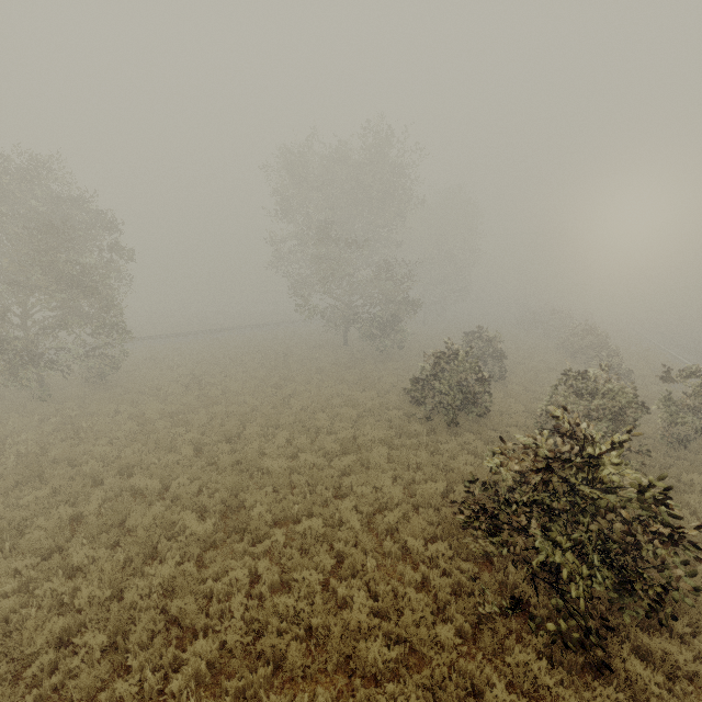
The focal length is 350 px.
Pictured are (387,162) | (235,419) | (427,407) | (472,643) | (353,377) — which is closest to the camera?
(472,643)

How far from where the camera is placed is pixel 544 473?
5.32m

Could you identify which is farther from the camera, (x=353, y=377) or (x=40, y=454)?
(x=353, y=377)

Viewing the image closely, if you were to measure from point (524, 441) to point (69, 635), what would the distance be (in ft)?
28.8

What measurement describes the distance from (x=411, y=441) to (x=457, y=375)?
3443 millimetres

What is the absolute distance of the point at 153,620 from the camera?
248 inches

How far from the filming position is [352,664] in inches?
215

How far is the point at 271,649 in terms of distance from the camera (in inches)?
223

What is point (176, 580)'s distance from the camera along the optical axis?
22.2 feet

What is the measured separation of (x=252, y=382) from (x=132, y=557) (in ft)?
43.1

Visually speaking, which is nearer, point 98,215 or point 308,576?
point 308,576

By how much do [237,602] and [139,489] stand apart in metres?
5.77

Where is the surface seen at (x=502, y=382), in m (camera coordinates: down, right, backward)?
(1.90, 9.25, -21.38)

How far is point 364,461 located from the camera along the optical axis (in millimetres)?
11859

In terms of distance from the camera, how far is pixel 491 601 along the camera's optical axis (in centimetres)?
632

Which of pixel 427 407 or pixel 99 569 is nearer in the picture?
pixel 99 569

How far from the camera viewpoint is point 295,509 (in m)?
9.33

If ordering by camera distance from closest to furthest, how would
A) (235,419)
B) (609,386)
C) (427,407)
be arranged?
(609,386), (235,419), (427,407)

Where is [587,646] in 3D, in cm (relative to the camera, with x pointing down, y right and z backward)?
(449, 359, -533)

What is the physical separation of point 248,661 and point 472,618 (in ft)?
13.0
